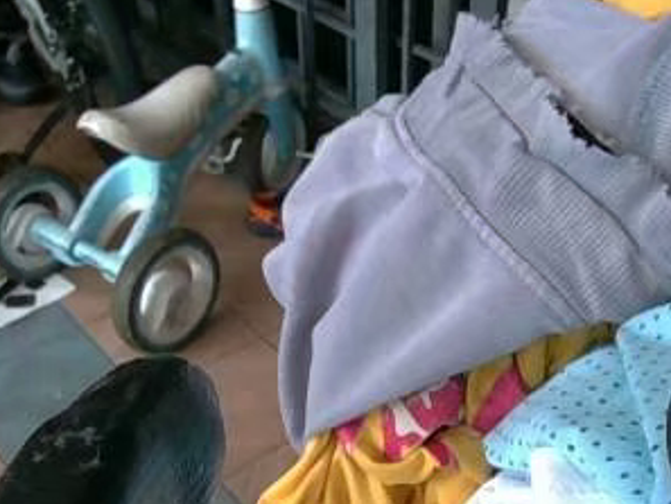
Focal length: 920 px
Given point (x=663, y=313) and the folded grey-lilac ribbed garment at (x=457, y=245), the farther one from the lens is the folded grey-lilac ribbed garment at (x=457, y=245).
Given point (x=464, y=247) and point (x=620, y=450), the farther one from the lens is point (x=464, y=247).
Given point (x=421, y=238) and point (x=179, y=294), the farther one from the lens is point (x=179, y=294).
